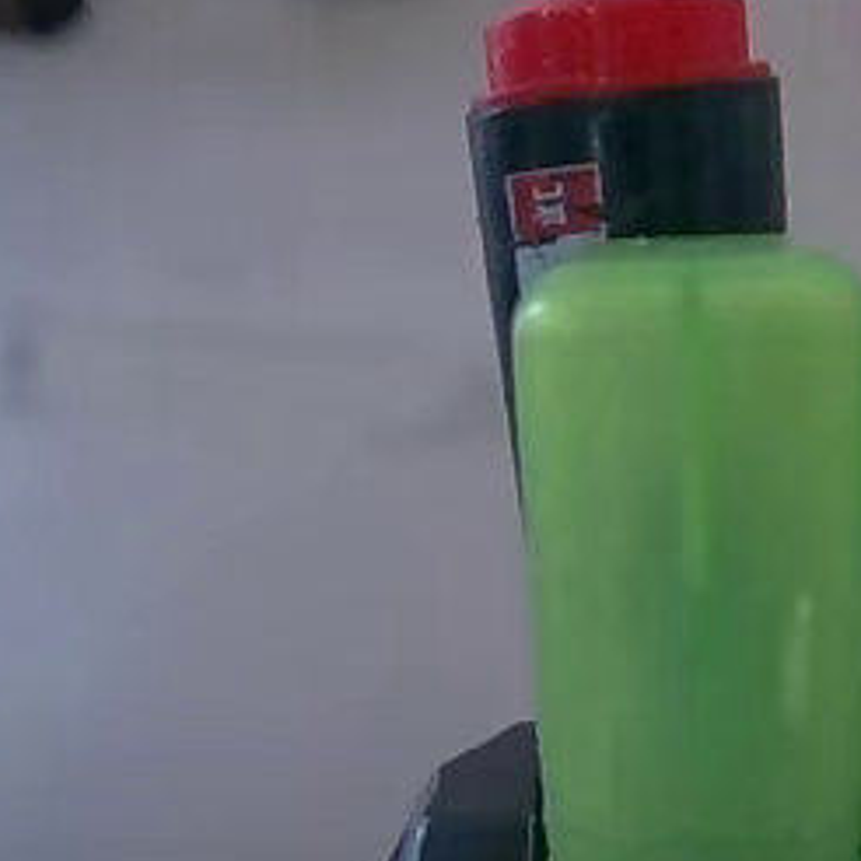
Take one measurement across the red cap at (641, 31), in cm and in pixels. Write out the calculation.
Actual span ≈ 1.5 cm
Edge pixels: (489, 49), (743, 20)
Span in pixels = √((743 - 489)² + (49 - 20)²) = 256 px
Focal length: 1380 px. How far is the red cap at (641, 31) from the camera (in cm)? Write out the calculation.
Depth = focal length · actual span / span in pixels = 1380 · 1.5 / 256 = 8.1 cm
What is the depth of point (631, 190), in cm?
7.4
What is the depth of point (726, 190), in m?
0.075
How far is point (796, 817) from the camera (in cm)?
6.2
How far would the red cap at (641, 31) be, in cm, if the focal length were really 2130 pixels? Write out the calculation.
Depth = focal length · actual span / span in pixels = 2130 · 1.5 / 256 = 12.5 cm
